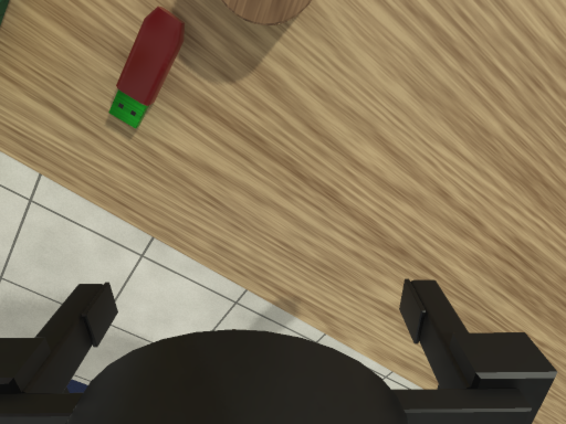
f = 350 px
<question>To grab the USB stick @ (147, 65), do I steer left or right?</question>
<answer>left</answer>
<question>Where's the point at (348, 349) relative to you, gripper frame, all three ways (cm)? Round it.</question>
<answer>5 cm to the right, 9 cm down and 5 cm forward</answer>
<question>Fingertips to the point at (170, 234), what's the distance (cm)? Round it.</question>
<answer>7 cm</answer>
